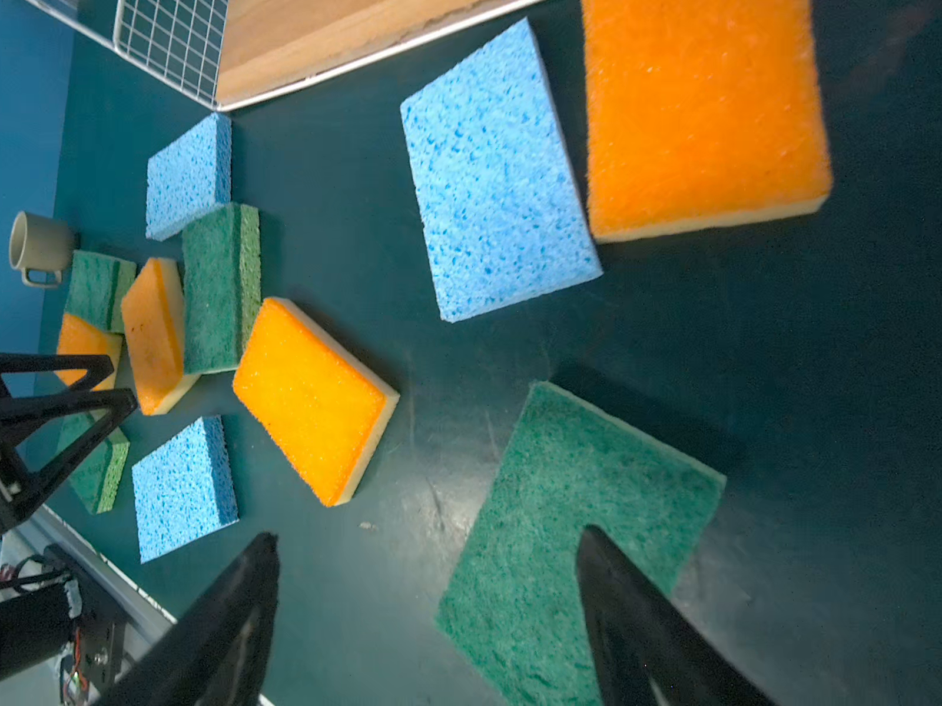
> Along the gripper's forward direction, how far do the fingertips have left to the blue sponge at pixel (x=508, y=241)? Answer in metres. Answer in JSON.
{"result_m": 0.122}
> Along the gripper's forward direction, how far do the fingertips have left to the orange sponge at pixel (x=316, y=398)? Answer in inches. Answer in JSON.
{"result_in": 5.2}
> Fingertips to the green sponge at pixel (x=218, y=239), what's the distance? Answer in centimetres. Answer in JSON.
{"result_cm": 28.0}
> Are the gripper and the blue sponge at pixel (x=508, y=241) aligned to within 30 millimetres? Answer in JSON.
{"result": false}
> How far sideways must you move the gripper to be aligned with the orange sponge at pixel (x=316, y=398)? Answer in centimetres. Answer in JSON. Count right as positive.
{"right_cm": -6.1}
